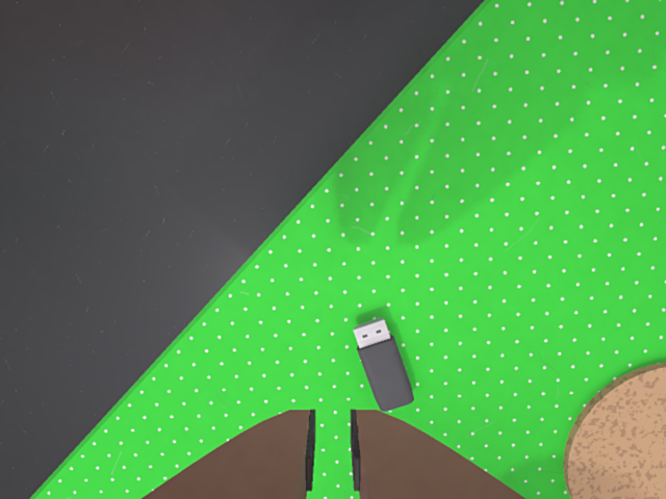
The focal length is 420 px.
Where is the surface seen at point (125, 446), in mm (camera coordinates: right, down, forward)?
(-98, 93, 196)

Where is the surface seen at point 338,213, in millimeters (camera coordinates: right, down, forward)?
(2, -15, 177)

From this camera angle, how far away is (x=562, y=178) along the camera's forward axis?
17.4 cm

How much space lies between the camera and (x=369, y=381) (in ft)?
0.60

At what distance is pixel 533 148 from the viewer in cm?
17.2

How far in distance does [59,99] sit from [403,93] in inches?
36.92

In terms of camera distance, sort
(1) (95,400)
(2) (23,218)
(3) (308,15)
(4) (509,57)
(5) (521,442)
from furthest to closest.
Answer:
1. (1) (95,400)
2. (2) (23,218)
3. (3) (308,15)
4. (5) (521,442)
5. (4) (509,57)

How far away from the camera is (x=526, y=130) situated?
0.561ft

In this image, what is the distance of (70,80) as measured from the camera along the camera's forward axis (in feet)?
2.79

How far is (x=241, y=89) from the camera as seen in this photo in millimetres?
848

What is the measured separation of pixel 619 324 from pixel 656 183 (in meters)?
0.06

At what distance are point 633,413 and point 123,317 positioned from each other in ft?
3.15

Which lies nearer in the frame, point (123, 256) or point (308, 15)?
point (308, 15)

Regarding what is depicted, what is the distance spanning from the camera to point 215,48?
836 mm

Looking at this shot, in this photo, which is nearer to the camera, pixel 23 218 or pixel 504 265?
pixel 504 265

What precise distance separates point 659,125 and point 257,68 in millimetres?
795

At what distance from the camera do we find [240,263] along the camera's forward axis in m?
0.91
